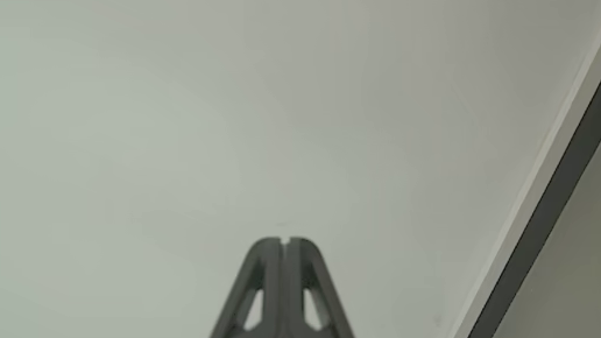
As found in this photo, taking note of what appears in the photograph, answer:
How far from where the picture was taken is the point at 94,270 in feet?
2.483

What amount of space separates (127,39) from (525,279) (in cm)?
62.8

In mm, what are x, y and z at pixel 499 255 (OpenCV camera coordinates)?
(275, 121, 791)

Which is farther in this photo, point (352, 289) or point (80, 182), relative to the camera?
point (352, 289)

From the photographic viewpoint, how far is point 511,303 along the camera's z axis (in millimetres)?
845

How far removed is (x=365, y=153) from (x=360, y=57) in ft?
0.392

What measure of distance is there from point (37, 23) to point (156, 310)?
0.407 m

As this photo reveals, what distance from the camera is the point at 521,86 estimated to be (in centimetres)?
69.1

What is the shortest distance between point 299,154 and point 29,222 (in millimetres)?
353

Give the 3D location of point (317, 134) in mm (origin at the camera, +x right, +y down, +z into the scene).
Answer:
(19, -41, 695)

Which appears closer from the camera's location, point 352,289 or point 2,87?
point 2,87

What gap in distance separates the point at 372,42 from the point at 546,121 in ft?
0.813

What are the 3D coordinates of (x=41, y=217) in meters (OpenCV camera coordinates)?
(-0.329, 0.061, 0.712)

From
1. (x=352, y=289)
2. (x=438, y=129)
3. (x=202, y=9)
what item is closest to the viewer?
(x=202, y=9)

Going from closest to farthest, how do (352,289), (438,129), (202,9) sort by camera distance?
(202,9) < (438,129) < (352,289)

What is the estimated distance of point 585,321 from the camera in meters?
0.698

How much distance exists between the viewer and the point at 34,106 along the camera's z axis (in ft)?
2.121

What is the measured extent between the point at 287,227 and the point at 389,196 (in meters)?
0.140

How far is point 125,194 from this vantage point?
2.321 ft

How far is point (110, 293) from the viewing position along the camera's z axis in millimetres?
776

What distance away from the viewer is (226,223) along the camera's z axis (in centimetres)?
74.0

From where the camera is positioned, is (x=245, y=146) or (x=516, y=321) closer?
(x=245, y=146)

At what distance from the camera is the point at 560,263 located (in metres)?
0.765
